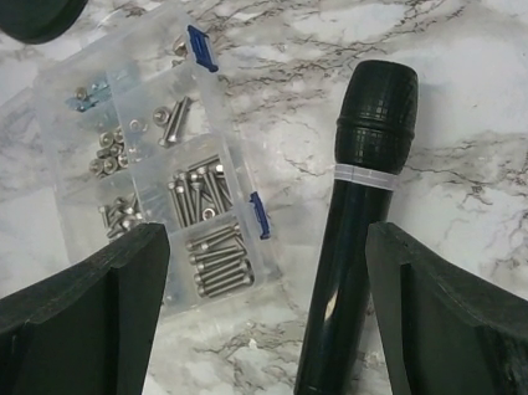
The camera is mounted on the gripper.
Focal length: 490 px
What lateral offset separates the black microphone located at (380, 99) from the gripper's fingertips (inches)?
Right: 2.3 in
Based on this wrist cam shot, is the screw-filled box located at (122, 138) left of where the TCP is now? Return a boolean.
True
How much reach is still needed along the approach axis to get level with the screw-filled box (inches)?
Approx. 7.0 in
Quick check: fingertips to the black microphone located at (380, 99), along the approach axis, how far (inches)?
Approx. 4.8 in
